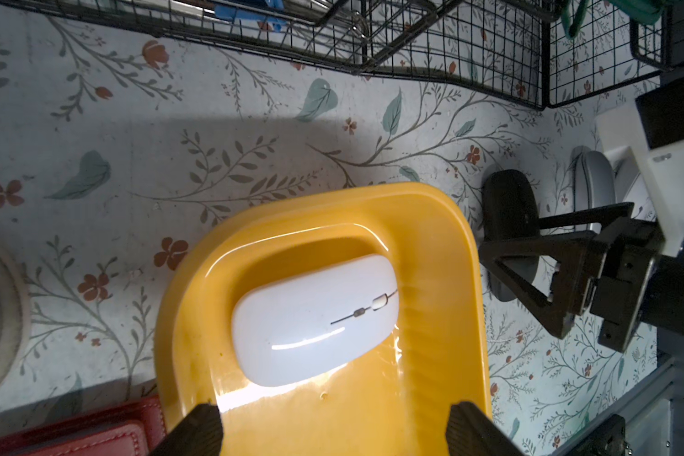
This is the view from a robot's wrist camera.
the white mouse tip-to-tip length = 10.5 cm
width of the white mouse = 5.6 cm
